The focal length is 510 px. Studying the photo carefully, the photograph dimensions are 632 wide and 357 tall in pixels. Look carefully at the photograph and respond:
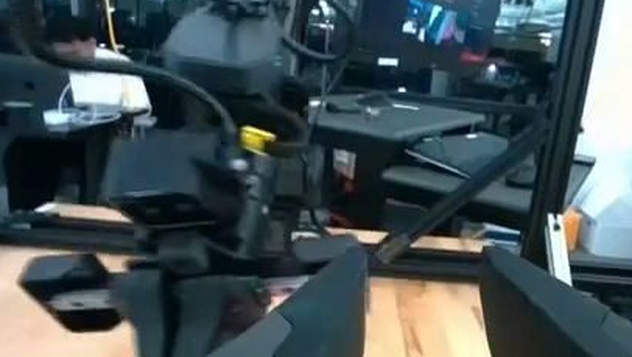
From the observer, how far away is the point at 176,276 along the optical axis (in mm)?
272

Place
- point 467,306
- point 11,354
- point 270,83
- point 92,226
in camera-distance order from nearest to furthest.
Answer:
1. point 270,83
2. point 11,354
3. point 467,306
4. point 92,226

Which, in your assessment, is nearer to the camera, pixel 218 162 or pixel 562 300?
pixel 562 300

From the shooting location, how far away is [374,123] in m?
1.118

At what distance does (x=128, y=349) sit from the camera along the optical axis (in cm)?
50.2

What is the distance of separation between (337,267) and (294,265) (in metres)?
0.206

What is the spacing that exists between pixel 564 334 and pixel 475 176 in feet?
2.068

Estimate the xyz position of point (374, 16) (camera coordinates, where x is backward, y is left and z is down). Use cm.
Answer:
(-96.6, -11.5, -31.3)

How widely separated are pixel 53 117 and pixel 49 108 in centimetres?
10.9

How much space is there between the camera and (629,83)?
2.932 m

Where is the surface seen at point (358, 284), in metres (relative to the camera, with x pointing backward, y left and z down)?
(-0.086, -0.008, 0.018)

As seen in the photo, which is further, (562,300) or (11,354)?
(11,354)

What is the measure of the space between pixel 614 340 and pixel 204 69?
0.244 metres

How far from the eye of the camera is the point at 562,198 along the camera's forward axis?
0.637m

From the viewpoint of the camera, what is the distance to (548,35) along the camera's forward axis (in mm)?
3517

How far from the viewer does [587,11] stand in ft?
1.902

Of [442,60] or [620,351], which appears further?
[442,60]

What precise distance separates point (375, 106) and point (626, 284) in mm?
809

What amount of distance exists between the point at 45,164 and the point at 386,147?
177.9 cm

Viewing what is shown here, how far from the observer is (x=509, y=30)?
11.701 feet

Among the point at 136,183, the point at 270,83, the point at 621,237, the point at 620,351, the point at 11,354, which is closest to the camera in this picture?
the point at 620,351

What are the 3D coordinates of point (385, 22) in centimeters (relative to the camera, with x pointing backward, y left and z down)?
(-99.4, -14.1, -31.0)

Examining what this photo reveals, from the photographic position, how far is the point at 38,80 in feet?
7.025
